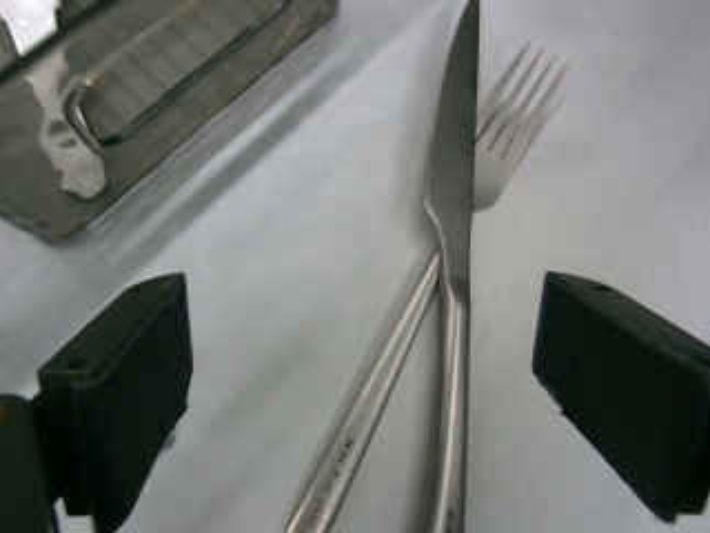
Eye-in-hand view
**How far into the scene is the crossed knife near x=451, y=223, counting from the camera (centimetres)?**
Depth: 18.3 centimetres.

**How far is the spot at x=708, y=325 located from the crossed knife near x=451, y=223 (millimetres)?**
I get 107 millimetres.

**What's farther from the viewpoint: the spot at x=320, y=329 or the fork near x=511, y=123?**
The fork near x=511, y=123, I'd say.

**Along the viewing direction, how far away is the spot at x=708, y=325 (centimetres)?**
Approximately 19.1 centimetres.

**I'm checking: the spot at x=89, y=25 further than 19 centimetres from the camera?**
no

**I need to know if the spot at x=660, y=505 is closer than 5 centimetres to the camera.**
no

